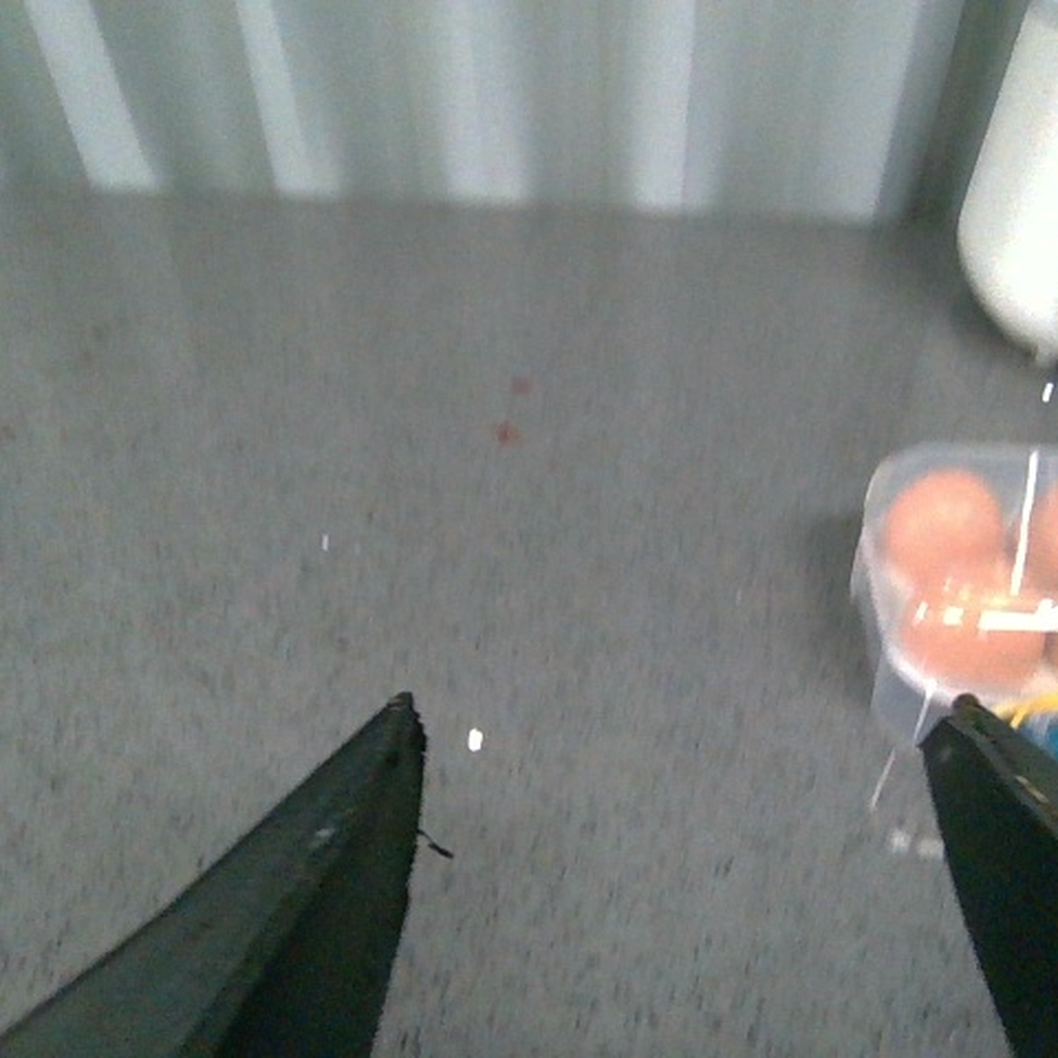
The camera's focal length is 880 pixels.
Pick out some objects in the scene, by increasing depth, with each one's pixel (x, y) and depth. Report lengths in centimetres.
orange round fruit: [962, 631], 26.3 cm
orange round fruit: [940, 521], 29.3 cm

